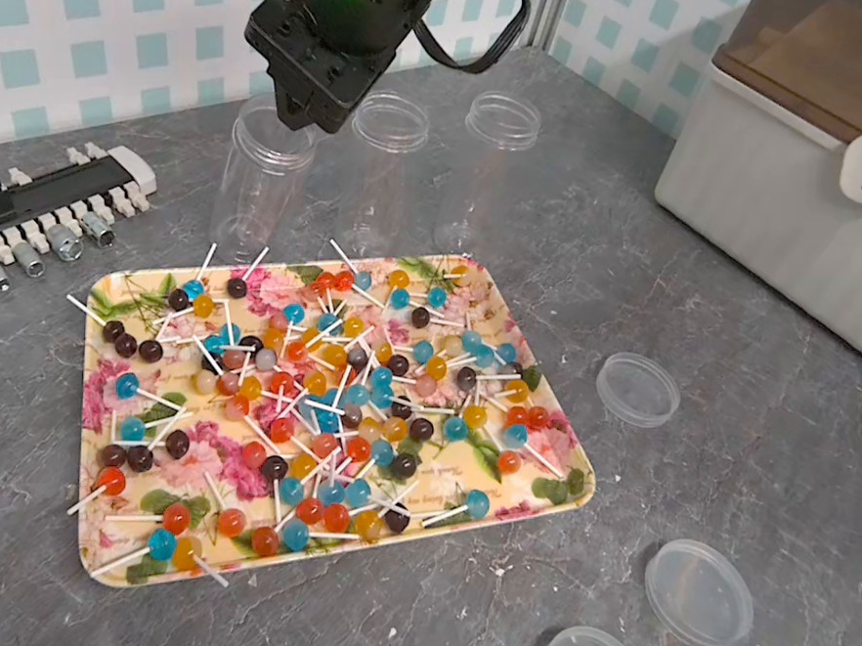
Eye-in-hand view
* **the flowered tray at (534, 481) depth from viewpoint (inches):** 16.0
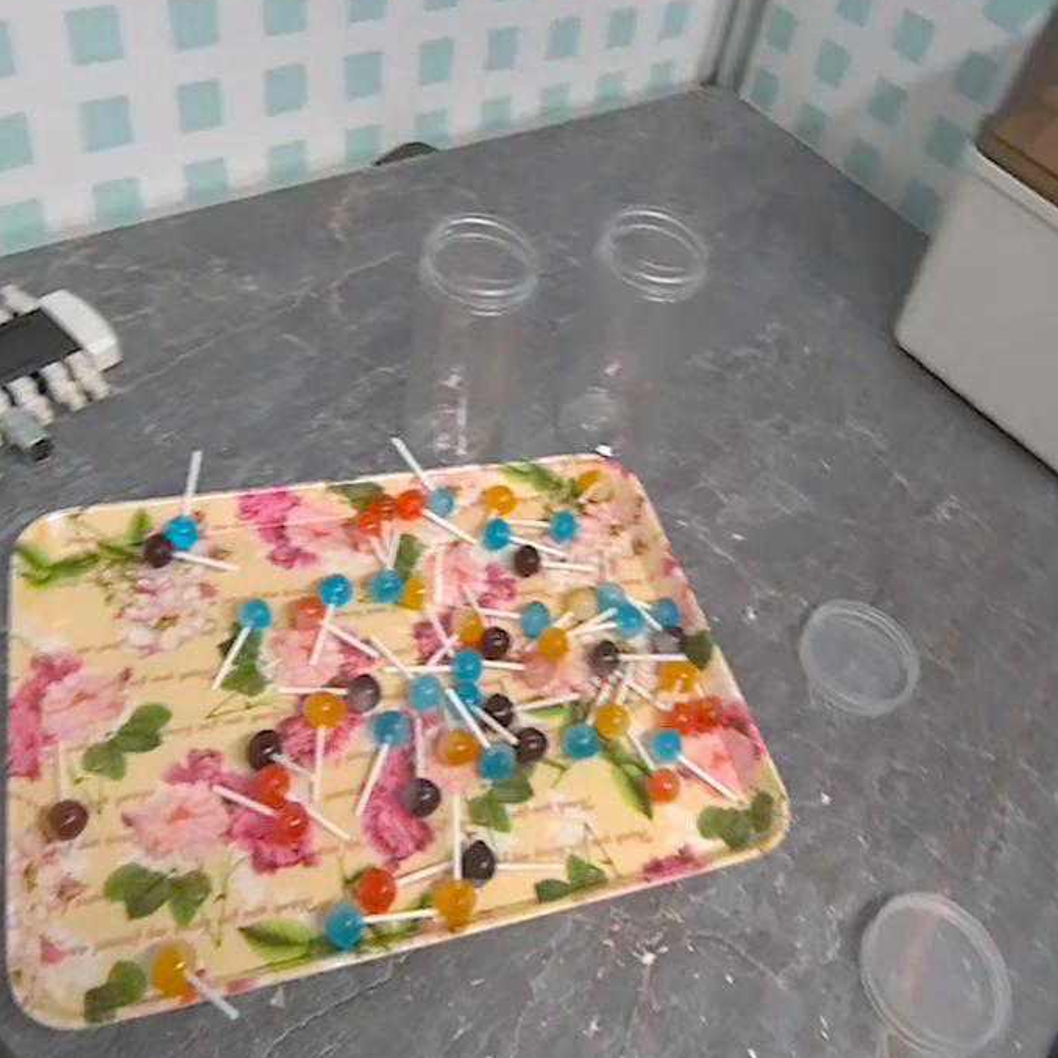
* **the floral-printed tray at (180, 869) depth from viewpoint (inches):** 15.2
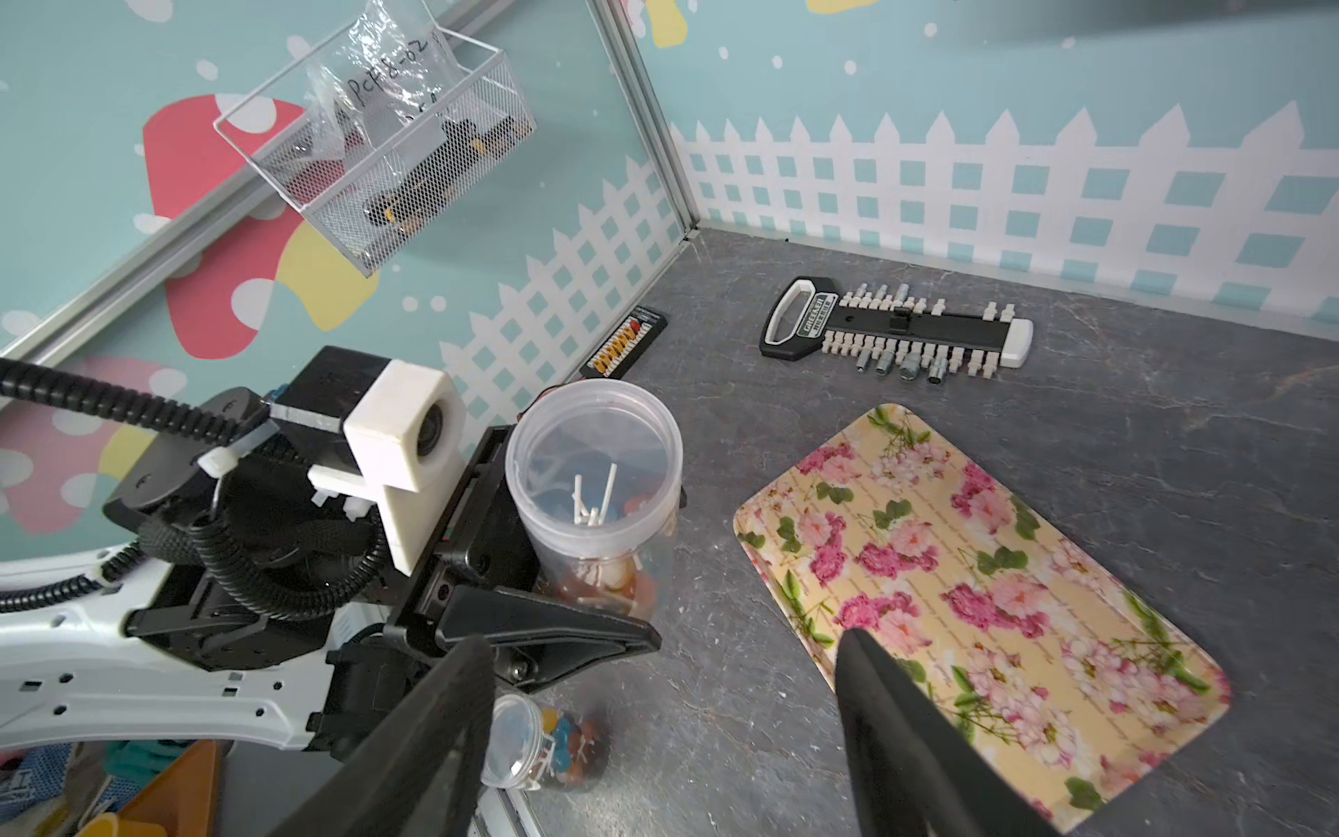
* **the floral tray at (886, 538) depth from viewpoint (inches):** 17.1
